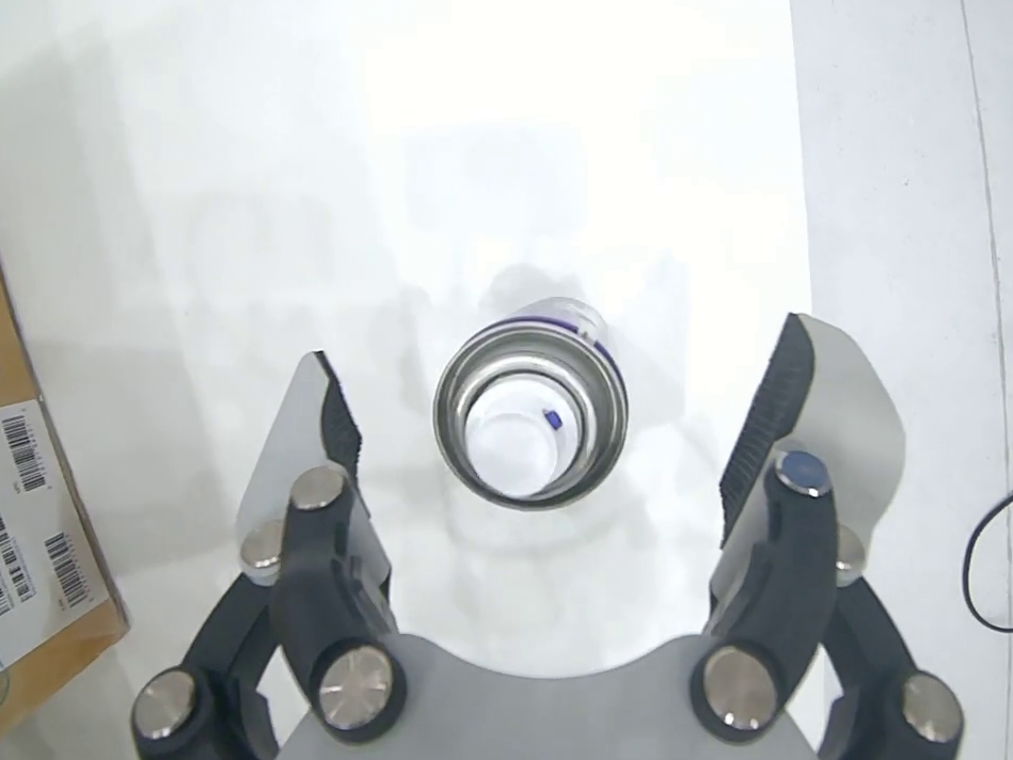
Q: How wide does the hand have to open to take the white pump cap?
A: ~0.8 inches
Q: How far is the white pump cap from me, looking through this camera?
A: ~3.6 inches
